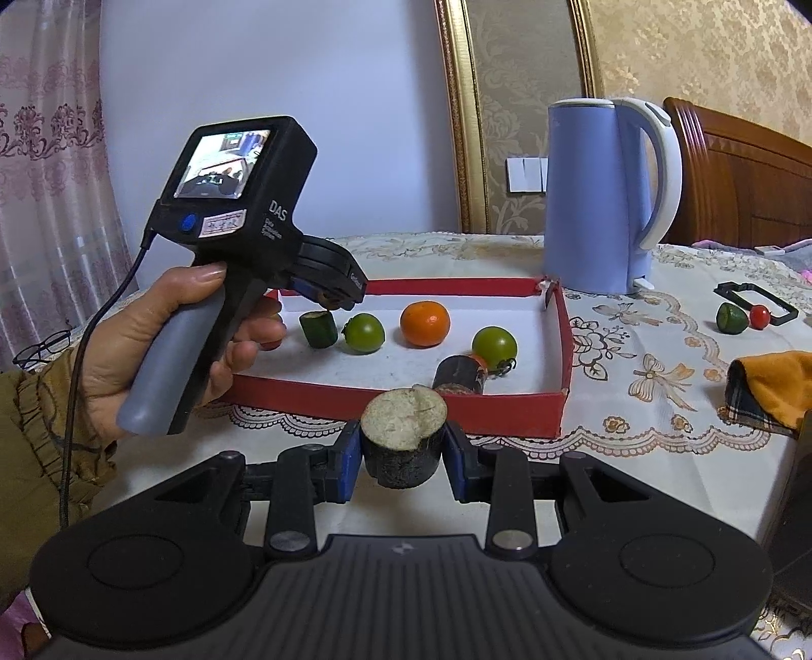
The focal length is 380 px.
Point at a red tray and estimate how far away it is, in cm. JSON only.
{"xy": [528, 413], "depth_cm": 21.0}
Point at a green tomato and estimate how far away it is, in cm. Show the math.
Location: (365, 335)
Opposite edges: (350, 319), (379, 348)
Span in the image = √((379 − 350)² + (348 − 319)²) = 41 px
Actual span ≈ 3.6 cm
Distance from the camera = focal length × actual span ÷ span in the image = 380 × 3.6 ÷ 41 = 33.4 cm
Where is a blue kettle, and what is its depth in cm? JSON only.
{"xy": [602, 232], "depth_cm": 37.2}
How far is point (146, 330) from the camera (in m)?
0.160
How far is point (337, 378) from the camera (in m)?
0.307
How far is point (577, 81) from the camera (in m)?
0.721
